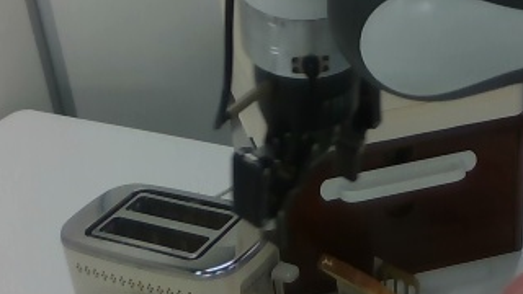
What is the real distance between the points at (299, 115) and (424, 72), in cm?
18.2
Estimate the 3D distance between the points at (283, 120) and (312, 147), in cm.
4.0
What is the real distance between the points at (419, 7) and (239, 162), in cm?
24.5
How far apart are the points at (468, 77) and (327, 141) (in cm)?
24.3
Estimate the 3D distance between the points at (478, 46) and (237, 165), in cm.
25.0
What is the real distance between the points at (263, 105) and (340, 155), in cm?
13.4
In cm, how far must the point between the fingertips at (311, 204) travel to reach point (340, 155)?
4.8
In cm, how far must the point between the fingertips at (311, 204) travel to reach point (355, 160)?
5.1
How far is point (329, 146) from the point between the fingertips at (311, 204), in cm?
6.8
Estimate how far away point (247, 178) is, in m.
0.711
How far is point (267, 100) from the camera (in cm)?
69.4
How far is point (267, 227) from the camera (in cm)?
76.3
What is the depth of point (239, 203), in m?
0.737
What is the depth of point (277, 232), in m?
0.772
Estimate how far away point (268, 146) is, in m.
0.716
